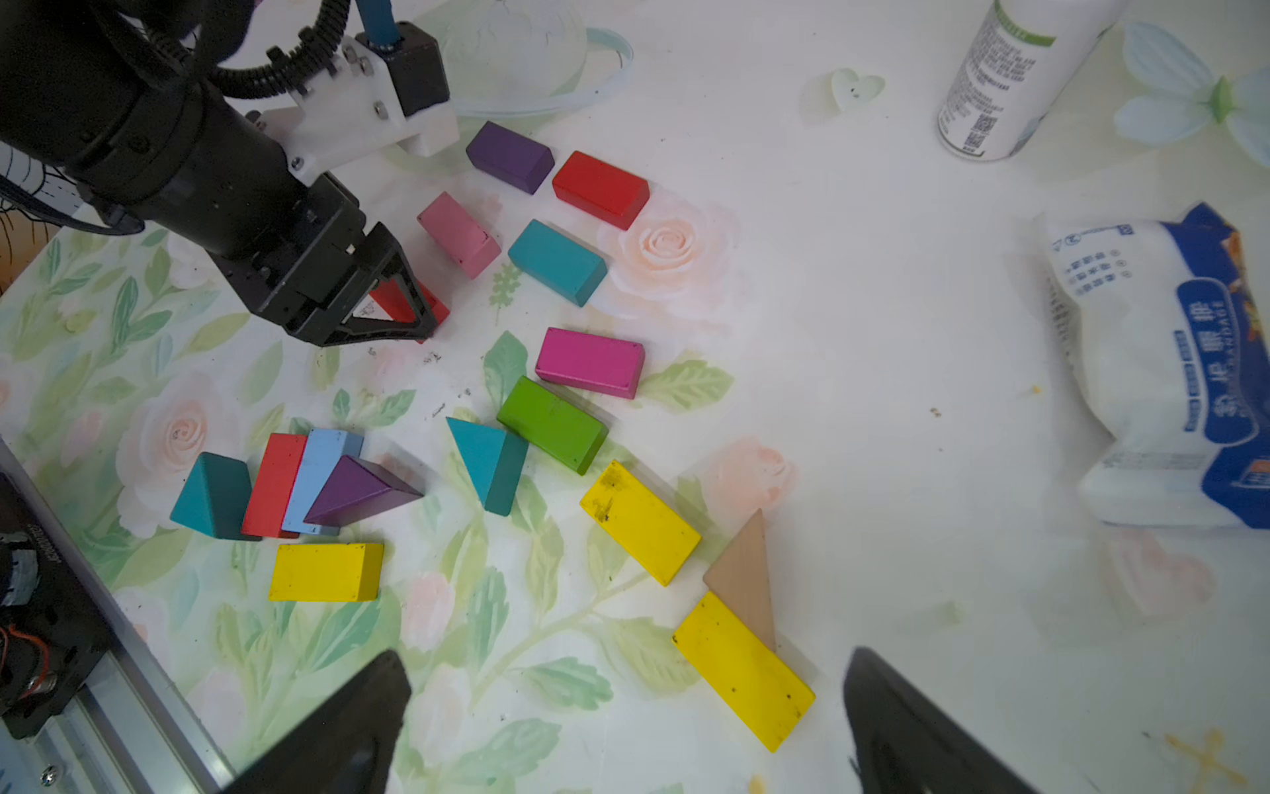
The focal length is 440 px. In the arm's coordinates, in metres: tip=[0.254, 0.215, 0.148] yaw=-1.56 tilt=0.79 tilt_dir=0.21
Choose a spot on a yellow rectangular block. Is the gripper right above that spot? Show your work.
Yellow rectangular block: at (742, 669)
Where the gripper would land: (681, 610)
Gap right in the image ≈ 0.028 m
Gap up in the image ≈ -0.021 m
Image right, in the arm's axes = (cos(yaw), sin(yaw)) = (cos(-1.56), sin(-1.56)) = (0.011, -1.000)
Image up, in the arm's axes = (-sin(yaw), cos(yaw)) = (1.000, 0.011)
Move = gap right × image right + gap up × image up = 0.028 × (0.011, -1.000) + (-0.021) × (1.000, 0.011) = (-0.021, -0.028) m
Target = tip + move = (0.254, 0.215) + (-0.021, -0.028) = (0.233, 0.187) m
Distance to move = √((-0.021)² + (-0.028)²) = 0.035 m
Lined up (within 0.02 m)? 0.035 ≥ 0.02, so no
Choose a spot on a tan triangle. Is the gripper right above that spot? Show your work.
Tan triangle: at (745, 577)
Where the gripper would land: (681, 610)
Gap right in the image ≈ 0.031 m
Gap up in the image ≈ 0.016 m
Image right, in the arm's axes = (cos(yaw), sin(yaw)) = (cos(-1.56), sin(-1.56)) = (0.011, -1.000)
Image up, in the arm's axes = (-sin(yaw), cos(yaw)) = (1.000, 0.011)
Move = gap right × image right + gap up × image up = 0.031 × (0.011, -1.000) + 0.016 × (1.000, 0.011) = (0.016, -0.031) m
Target = tip + move = (0.254, 0.215) + (0.016, -0.031) = (0.270, 0.184) m
Distance to move = √(0.016² + (-0.031)²) = 0.035 m
Lined up (within 0.02 m)? 0.035 ≥ 0.02, so no
